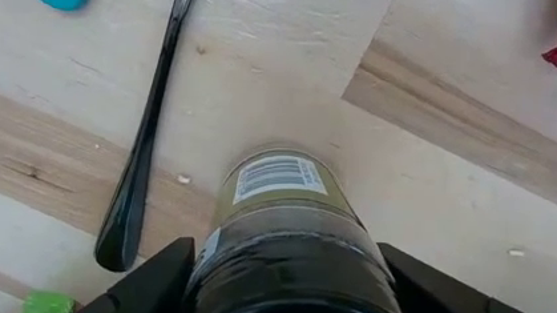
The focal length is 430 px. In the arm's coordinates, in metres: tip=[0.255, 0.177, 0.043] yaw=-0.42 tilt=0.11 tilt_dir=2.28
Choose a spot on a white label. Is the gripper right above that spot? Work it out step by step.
White label: at (279, 172)
Going straight down, the gripper lands at: (285, 260)
Gap right in the image ~ -0.003 m
Gap up in the image ~ 0.018 m
Image right, in the arm's axes = (cos(yaw), sin(yaw)) = (cos(-0.42), sin(-0.42)) = (0.913, -0.408)
Image up, in the arm's axes = (-sin(yaw), cos(yaw)) = (0.408, 0.913)
Move = gap right * image right + gap up * image up = -0.003 * (0.913, -0.408) + 0.018 * (0.408, 0.913) = (0.005, 0.018) m
New position = tip + move = (0.255, 0.177) + (0.005, 0.018) = (0.260, 0.195) m
Length of the move = sqrt(0.005**2 + 0.018**2) = 0.019 m
Lined up (within 0.02 m)? 0.019 < 0.02, so yes
